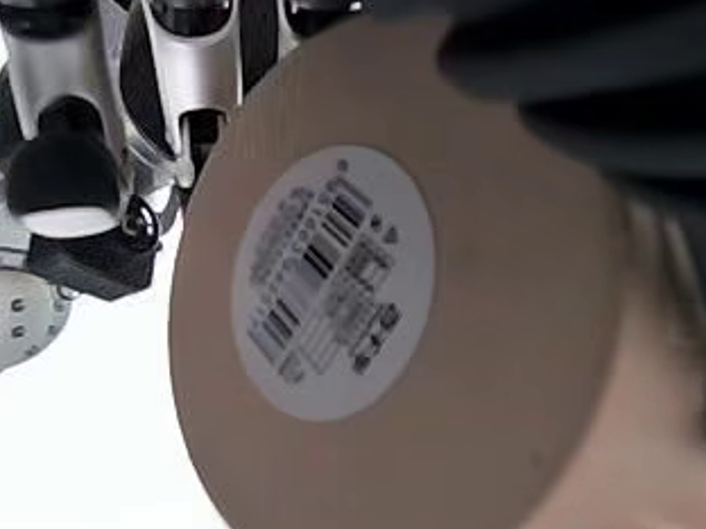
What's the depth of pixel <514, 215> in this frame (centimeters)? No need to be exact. 8 centimeters
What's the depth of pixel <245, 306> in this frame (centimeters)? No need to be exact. 11 centimeters
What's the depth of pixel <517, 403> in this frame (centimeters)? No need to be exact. 8 centimeters
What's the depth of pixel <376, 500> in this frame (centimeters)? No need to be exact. 9 centimeters
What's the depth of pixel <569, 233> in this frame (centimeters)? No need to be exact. 8 centimeters
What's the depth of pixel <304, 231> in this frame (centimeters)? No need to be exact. 10 centimeters
